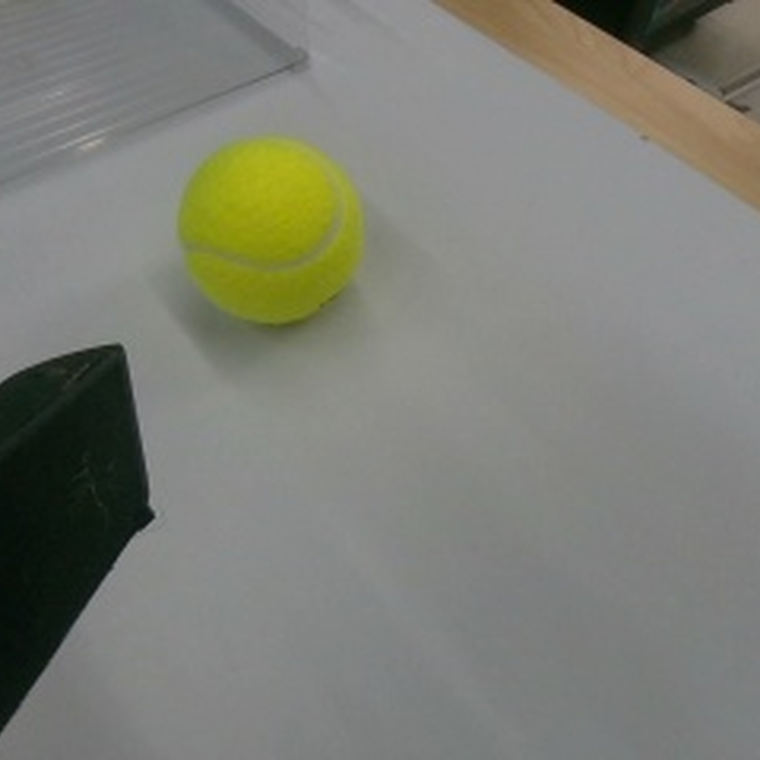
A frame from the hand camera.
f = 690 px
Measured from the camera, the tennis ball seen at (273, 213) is 227 mm away.
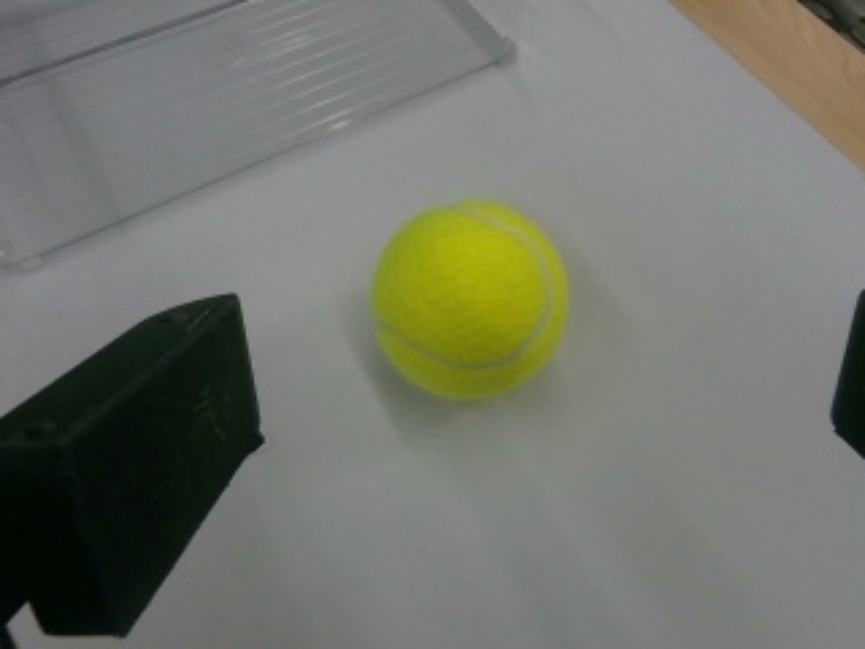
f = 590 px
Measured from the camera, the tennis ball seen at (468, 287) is 175 mm away.
